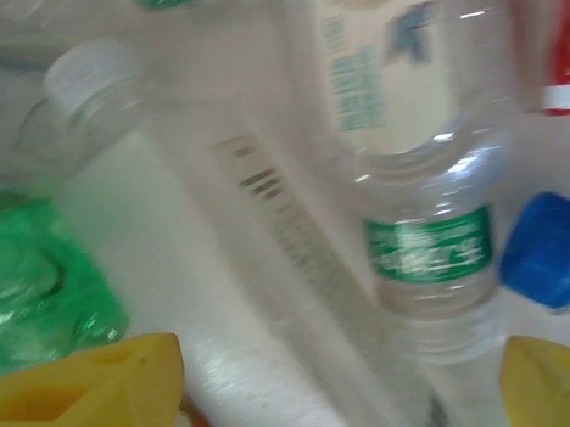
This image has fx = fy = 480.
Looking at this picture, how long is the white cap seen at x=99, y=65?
3.0 cm
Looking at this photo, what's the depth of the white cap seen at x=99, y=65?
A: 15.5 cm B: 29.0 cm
A
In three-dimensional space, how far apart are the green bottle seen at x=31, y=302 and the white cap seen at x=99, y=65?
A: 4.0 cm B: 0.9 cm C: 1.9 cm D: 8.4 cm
D
